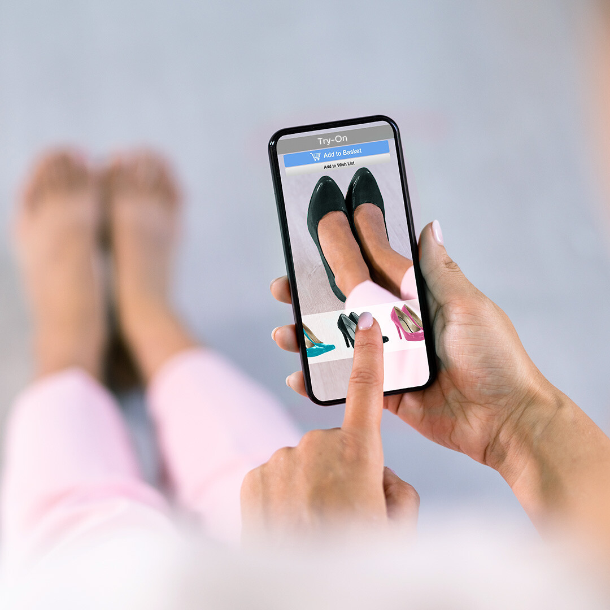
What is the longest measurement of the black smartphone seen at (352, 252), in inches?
6 in
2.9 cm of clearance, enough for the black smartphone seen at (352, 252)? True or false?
false
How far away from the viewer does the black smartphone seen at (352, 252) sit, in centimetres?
41 cm
